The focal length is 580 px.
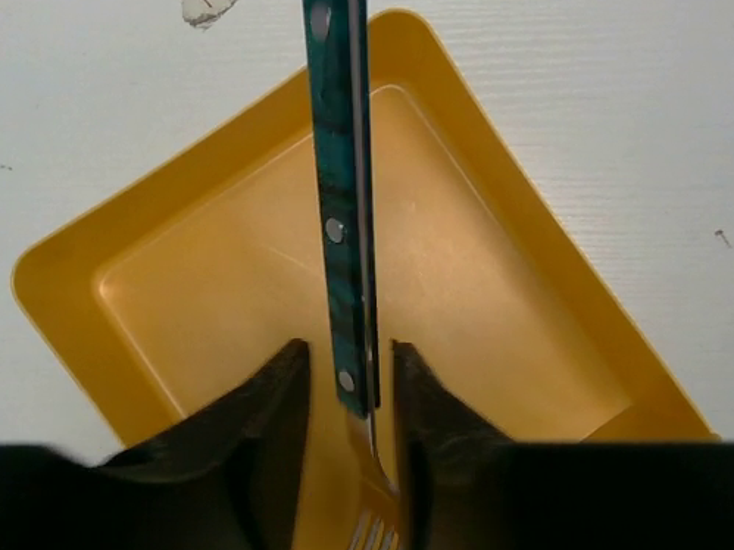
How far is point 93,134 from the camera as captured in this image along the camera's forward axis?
27.2cm

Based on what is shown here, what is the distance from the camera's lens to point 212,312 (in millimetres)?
264

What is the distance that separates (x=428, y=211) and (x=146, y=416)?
0.493 ft

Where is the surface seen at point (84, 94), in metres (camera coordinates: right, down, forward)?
(-0.133, -0.085, 0.273)

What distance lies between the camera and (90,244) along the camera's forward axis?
239mm

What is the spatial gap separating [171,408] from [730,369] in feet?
0.845

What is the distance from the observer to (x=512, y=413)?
26.0 cm

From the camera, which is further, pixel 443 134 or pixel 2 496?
pixel 443 134

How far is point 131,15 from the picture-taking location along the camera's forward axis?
10.82 inches

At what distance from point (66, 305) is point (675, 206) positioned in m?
0.273

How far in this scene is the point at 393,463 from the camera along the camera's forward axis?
0.844ft

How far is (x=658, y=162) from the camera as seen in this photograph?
0.884 ft

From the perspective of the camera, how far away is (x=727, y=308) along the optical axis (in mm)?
265

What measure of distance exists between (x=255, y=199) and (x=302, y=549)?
6.32 inches

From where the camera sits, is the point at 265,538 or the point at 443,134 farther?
the point at 443,134

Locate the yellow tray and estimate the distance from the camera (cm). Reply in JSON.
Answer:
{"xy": [66, 271], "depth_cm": 23.9}

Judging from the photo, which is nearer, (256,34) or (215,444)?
(215,444)

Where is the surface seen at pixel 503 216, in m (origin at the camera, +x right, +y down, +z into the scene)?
(0.061, -0.026, 0.259)

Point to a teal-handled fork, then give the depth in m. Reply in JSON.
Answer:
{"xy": [340, 152], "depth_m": 0.109}
